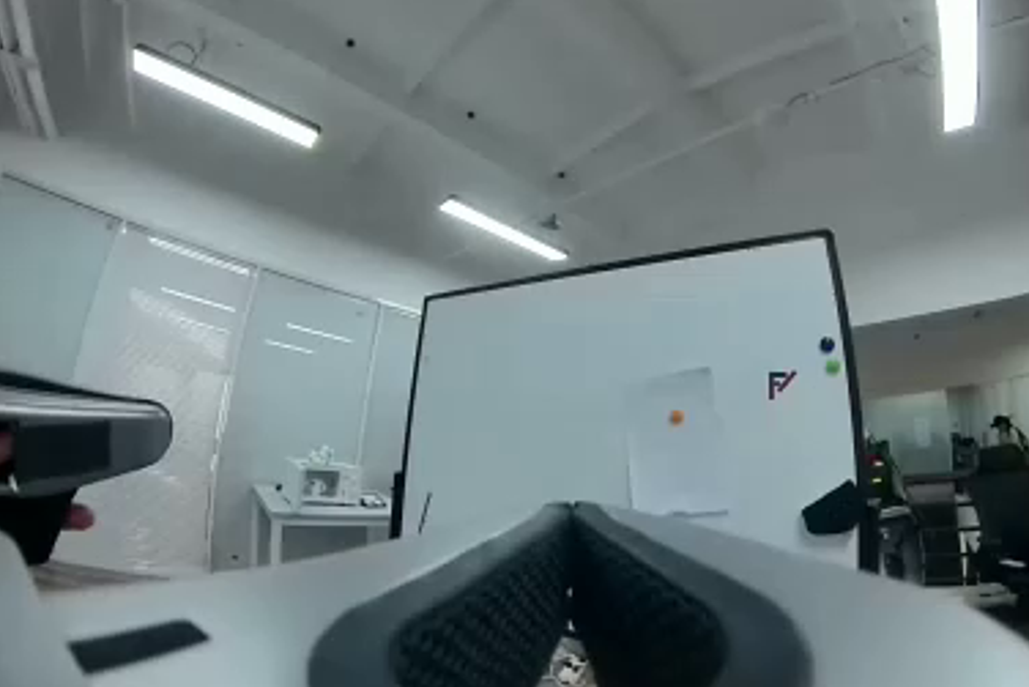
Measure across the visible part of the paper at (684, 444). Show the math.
Real size ≈ 21.5 cm
Edges: (629, 451), (724, 440)
Size in the image = √((724 - 629)² + (451 - 440)²) = 96 px
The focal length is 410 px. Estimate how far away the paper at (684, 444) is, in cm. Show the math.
Distance from the camera = focal length × real size / size in the image = 410 × 21.5 / 96 = 91.8 cm
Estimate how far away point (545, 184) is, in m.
4.262
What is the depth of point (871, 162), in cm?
348.5
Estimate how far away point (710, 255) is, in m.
0.991
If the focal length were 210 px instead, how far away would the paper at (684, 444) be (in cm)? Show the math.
Distance from the camera = focal length × real size / size in the image = 210 × 21.5 / 96 = 47.0 cm
